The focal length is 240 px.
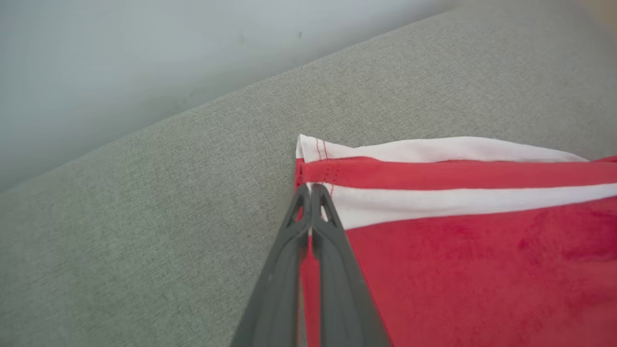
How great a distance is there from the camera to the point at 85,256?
0.136 metres

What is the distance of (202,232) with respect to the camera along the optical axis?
145mm

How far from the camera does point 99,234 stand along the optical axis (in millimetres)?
142

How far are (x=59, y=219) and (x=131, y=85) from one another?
16.1cm

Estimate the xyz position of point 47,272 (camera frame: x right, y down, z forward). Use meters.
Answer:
(-0.154, 0.063, 0.132)

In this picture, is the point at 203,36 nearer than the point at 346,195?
No

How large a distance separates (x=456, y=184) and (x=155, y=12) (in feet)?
0.910

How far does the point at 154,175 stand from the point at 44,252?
0.078 meters

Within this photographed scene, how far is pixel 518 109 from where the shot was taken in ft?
0.663

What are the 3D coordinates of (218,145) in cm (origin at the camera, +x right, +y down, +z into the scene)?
(-6.4, -1.5, 17.2)

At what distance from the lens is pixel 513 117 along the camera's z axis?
19.8cm

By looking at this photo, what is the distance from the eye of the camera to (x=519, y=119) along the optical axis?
7.76 inches

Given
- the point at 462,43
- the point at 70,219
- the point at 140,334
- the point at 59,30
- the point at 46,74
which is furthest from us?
the point at 462,43

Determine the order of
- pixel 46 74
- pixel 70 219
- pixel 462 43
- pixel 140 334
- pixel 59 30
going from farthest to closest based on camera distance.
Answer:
pixel 462 43 > pixel 46 74 > pixel 59 30 > pixel 70 219 > pixel 140 334

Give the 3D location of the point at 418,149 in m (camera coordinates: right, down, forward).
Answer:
(0.084, -0.013, 0.177)

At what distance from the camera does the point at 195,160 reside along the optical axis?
166mm

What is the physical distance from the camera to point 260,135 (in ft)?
0.584

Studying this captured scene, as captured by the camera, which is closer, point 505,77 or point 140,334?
point 140,334

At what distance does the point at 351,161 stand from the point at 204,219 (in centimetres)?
10.3

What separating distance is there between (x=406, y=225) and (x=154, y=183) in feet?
0.568

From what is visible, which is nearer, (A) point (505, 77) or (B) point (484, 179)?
(B) point (484, 179)

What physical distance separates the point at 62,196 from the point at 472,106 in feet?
1.048

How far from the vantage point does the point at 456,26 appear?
0.799 ft
